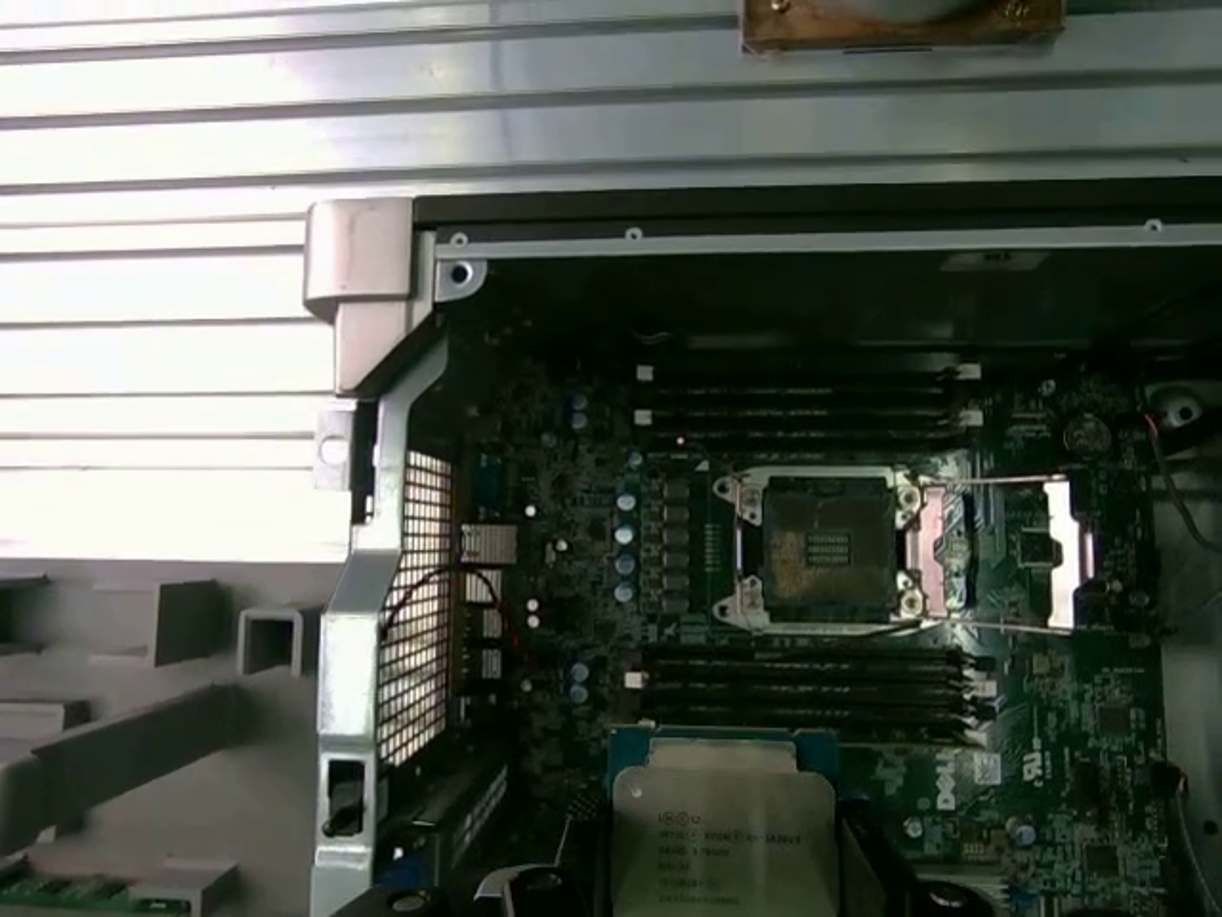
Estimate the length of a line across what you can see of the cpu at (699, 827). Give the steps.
Real span ≈ 4.4 cm
Endpoints: (611, 827), (839, 827)
Span in pixels = 839 - 611 = 228 px
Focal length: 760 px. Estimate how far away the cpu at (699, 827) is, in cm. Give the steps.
Distance from the camera = focal length · real span / span in pixels = 760 · 4.4 / 228 = 14.7 cm
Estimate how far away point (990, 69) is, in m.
0.368
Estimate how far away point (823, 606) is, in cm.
33.3
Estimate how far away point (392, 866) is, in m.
0.214
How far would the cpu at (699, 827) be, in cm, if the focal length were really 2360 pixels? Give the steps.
Distance from the camera = focal length · real span / span in pixels = 2360 · 4.4 / 228 = 45.5 cm
